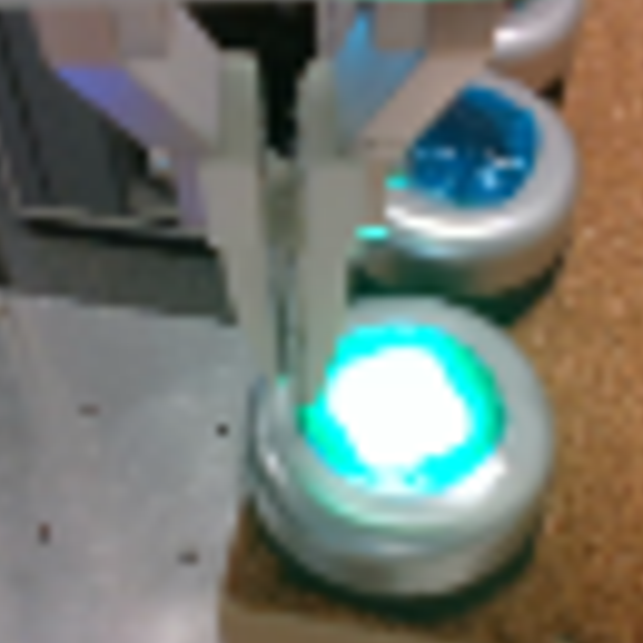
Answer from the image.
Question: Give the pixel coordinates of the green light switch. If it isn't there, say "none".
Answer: column 410, row 420

